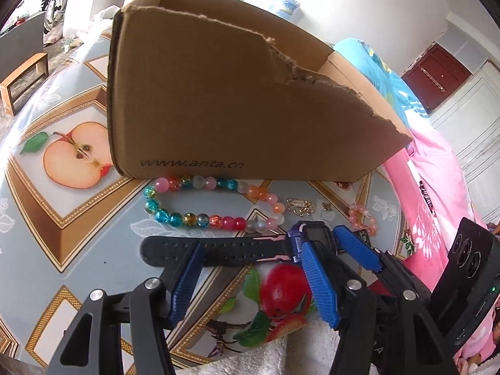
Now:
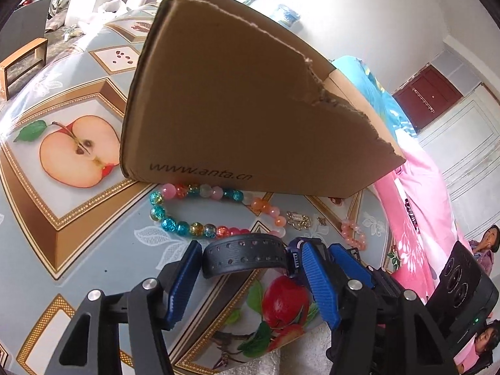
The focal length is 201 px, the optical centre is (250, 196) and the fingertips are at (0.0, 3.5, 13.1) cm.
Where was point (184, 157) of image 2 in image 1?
[172, 152]
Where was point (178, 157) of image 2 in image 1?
[166, 152]
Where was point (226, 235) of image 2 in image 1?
[219, 224]
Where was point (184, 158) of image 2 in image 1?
[173, 152]
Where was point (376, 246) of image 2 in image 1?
[388, 230]
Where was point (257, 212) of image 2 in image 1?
[254, 200]
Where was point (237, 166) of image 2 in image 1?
[227, 155]
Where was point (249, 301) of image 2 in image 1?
[245, 289]
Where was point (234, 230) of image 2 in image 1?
[228, 219]
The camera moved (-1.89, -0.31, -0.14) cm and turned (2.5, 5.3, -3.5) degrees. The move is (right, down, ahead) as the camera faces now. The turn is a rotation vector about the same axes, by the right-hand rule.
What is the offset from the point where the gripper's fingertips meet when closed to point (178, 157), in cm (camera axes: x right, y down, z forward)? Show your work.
Same point in image 1: (166, 152)
Lens distortion: too large to triangulate
Depth ≈ 11.1 cm
Right of the camera ≈ -4.2 cm
Down from the camera ≈ -2.3 cm
Offset = (right, down, depth) - fingertips = (-4.2, -2.3, 11.1) - (0.0, 3.5, 13.1) = (-4.2, -5.8, -2.0) cm
If I closed now, would that point be between the fingertips? no
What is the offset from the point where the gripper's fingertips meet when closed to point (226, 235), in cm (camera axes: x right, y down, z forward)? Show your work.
Same point in image 1: (219, 224)
Lens distortion: small
Corrected for the turn = (219, 224) rotated by (-2.5, -5.3, 3.5) degrees = (197, 231)
Parallax in x = 197 - 226 = -29 px
Pixels from centre = 197 - 250 = -53 px
Depth = (focal length * move right - pixels from centre * move ahead) / parallax = (201 * (-1.89) - (-53) * (-0.14)) / (-29) = (-379.89 - 7.42) / (-29) = -387.31 / (-29) = 13.4 cm
Right of the camera = (x - centre x) * depth / focal length = (226 - 250) * 13.4 / 201 = -1.6 cm
Down from the camera = (y - centre y) * depth / focal length = (235 - 196) * 13.4 / 201 = 2.6 cm
Offset = (right, down, depth) - fingertips = (-1.6, 2.6, 13.4) - (0.0, 3.5, 13.1) = (-1.6, -0.9, 0.3) cm
If I closed now, would that point be between the fingertips? yes
